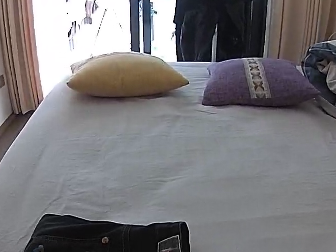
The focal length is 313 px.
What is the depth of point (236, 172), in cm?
70.3
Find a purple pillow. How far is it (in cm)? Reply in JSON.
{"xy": [258, 82], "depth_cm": 107.4}
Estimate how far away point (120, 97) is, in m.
1.10
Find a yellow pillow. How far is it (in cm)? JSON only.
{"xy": [127, 74], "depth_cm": 107.2}
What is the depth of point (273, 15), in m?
2.33
